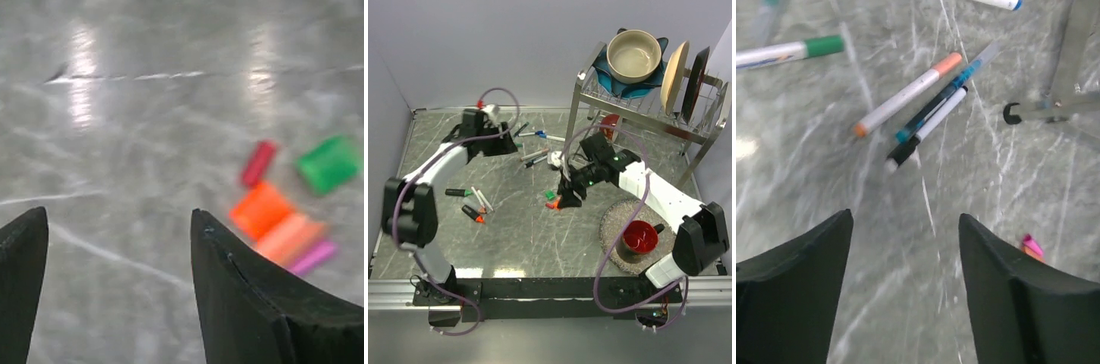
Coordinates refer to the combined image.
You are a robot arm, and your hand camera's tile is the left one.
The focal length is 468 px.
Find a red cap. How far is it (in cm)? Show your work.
Pixel: (258, 163)
Edge pixels: (248, 185), (270, 140)
Apparent size = sqrt((270 - 248)^2 + (185 - 140)^2) = 50 px
True size: about 3.1 cm
Depth = focal length * true size / apparent size = 468 * 3.1 / 50 = 29.0 cm
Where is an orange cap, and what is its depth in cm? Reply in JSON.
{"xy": [261, 210], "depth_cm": 28.5}
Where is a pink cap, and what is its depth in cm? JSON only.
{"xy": [315, 256], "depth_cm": 28.0}
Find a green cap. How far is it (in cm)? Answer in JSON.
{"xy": [328, 165], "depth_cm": 28.0}
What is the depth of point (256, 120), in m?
0.300
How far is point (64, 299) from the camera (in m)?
0.315
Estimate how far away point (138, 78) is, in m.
0.313
